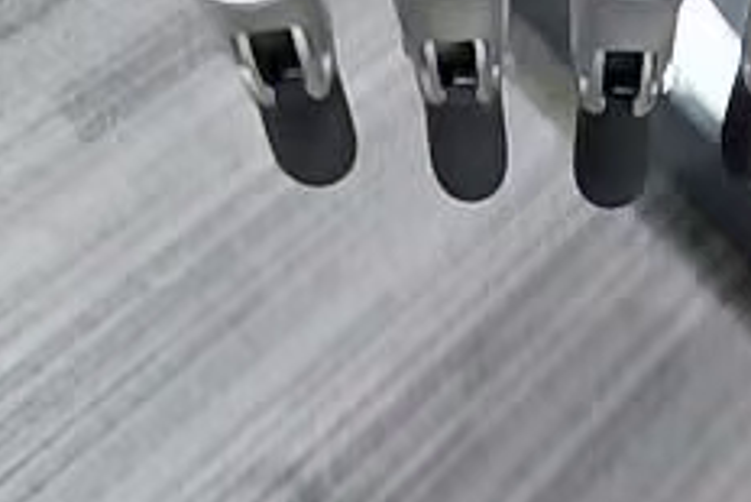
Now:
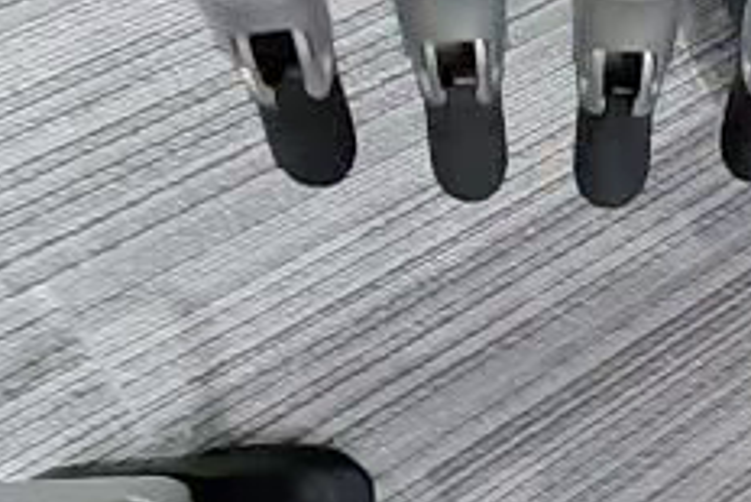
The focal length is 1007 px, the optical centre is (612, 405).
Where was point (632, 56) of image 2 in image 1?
on the gripper
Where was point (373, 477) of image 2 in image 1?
out of view
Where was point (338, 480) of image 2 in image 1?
out of view
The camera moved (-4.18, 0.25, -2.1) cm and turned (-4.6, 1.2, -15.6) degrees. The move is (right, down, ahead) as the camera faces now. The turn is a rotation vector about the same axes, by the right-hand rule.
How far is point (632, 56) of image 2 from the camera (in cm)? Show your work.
In image 1: it moves with the camera, so can't triangulate
Depth by eye ≈ 15.7 cm
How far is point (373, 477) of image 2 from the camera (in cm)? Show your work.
In image 1: out of view, so can't triangulate
Depth by eye ≈ 64.3 cm
